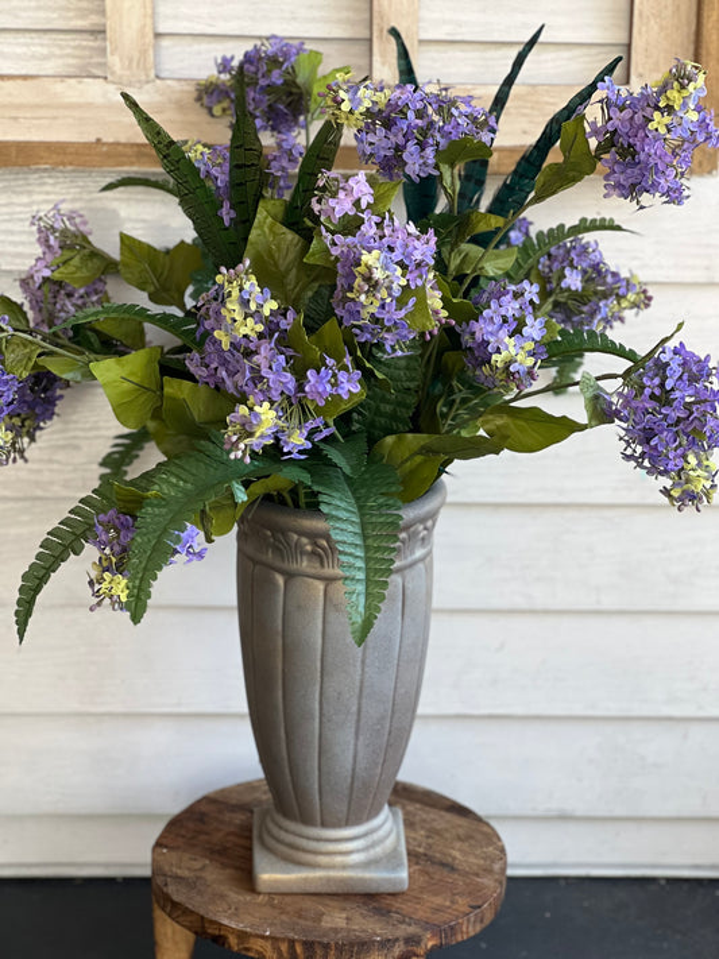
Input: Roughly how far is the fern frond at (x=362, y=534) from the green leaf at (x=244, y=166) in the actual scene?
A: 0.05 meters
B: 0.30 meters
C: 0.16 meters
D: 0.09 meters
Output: B: 0.30 meters
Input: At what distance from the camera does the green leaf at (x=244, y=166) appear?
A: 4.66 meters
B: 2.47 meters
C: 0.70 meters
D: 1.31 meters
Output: D: 1.31 meters
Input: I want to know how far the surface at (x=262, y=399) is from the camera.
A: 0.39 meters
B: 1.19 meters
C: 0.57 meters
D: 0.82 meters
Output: B: 1.19 meters
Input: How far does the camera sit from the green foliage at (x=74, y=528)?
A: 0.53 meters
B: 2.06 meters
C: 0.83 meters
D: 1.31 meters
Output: D: 1.31 meters
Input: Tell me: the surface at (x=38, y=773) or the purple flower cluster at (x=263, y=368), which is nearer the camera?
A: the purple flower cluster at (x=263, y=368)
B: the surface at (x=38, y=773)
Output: A: the purple flower cluster at (x=263, y=368)
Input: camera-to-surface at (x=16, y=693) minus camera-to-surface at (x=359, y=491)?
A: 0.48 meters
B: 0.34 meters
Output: A: 0.48 meters
